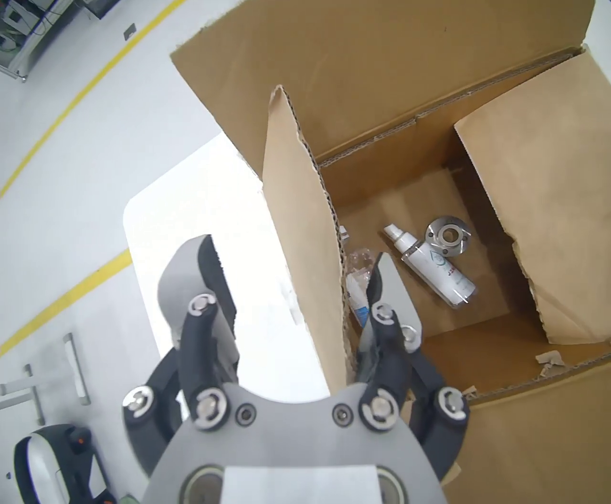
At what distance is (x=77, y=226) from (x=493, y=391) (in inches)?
84.23

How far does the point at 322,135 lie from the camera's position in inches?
7.64

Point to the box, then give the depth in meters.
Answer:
[410, 86], 0.173 meters

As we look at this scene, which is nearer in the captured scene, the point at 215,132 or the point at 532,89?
the point at 532,89

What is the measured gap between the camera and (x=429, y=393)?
7.4cm

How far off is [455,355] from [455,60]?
0.884ft

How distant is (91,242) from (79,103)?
1132 millimetres

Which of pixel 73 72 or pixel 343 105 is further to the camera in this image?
pixel 73 72

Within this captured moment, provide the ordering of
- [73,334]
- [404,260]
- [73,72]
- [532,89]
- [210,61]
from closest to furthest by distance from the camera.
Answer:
[210,61] < [532,89] < [404,260] < [73,334] < [73,72]

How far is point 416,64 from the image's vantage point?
0.530 ft

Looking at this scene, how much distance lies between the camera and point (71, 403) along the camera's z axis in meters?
1.397

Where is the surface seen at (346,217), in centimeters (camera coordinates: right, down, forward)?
(7.7, -5.6, 35.3)

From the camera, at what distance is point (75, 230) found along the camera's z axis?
148.6cm

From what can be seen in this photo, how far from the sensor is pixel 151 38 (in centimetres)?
140.1

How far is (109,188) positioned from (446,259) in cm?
184.9

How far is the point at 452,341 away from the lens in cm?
26.8

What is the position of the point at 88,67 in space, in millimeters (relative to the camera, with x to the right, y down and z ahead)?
(-1633, -1457, 1591)

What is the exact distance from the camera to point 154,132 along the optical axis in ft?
4.349
